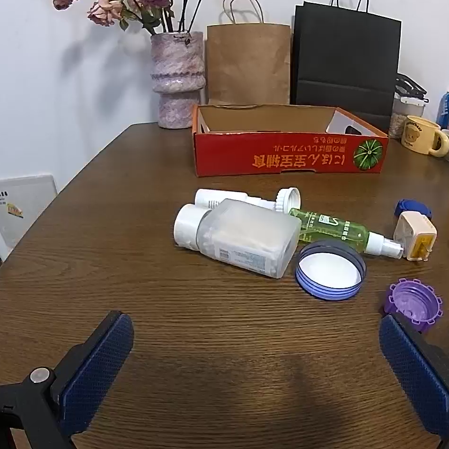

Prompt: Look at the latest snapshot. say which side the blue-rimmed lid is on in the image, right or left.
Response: right

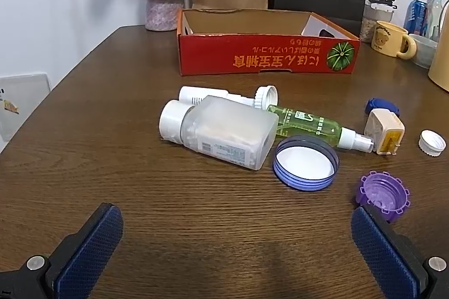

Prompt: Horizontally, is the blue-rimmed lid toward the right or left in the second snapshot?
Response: right

